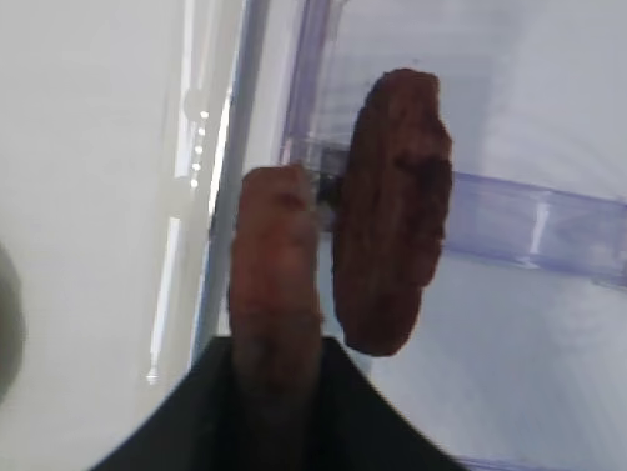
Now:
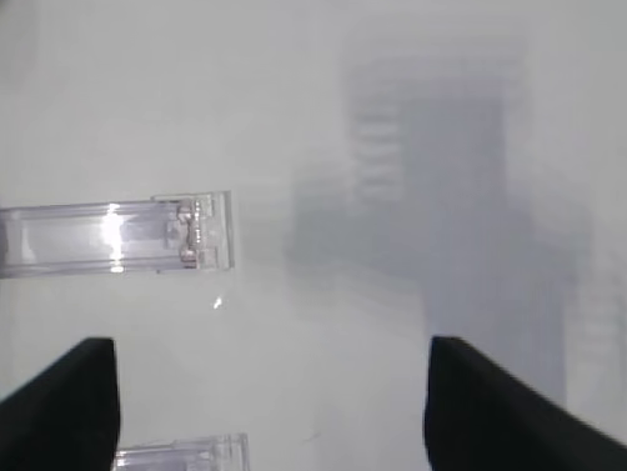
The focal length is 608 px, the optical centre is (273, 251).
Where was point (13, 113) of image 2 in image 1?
[501, 59]
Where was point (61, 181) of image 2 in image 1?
[525, 153]
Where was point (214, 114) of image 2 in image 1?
out of view
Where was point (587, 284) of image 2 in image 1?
out of view
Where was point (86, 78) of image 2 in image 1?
[600, 39]
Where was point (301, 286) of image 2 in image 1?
out of view
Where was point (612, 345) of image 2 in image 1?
out of view
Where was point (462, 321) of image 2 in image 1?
out of view
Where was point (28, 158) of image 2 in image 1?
[498, 117]
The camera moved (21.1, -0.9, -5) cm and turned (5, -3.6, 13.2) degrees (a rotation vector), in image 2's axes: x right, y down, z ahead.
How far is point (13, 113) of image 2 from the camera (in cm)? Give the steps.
Match in image 1: (501, 59)
Lens distortion: small
Without the rotation = (501, 59) rotated by (-5, 3.6, -13.2) degrees = (494, 61)
Shift in x = 494 - 13 = 481 px
Pixels from centre = 494 - 273 = 221 px
Depth = (focal length * move right - pixels from centre * move ahead) / shift = (608 * 21.1 - 221 * (-5)) / 481 = (12828.8 - (-1105)) / 481 = 13933.8 / 481 = 29.0 cm
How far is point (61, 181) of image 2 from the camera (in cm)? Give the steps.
Match in image 1: (525, 153)
Lens distortion: small
Without the rotation = (525, 153) rotated by (-5, 3.6, -13.2) degrees = (543, 145)
Shift in x = 543 - 61 = 482 px
Pixels from centre = 543 - 273 = 270 px
Depth = (focal length * move right - pixels from centre * move ahead) / shift = (608 * 21.1 - 270 * (-5)) / 482 = (12828.8 - (-1350)) / 482 = 14178.8 / 482 = 29.4 cm
